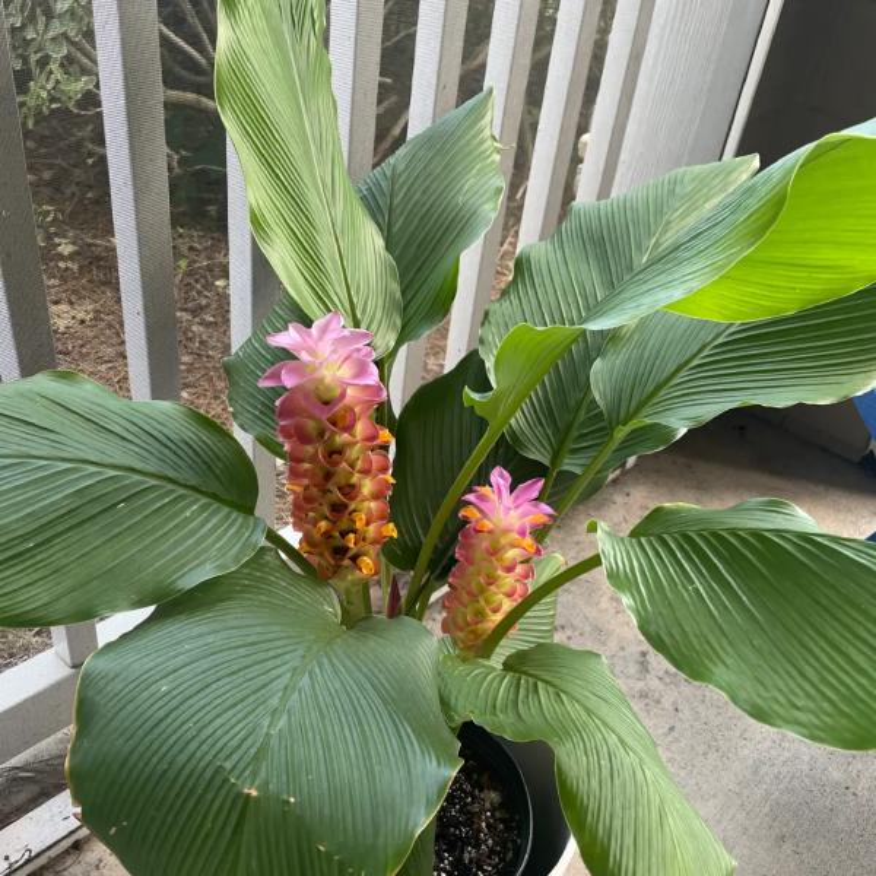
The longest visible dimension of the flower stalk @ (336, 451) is 18.1 centimetres.
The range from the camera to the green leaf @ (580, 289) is 97.9 centimetres.
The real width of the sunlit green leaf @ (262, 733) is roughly 20.2 centimetres.
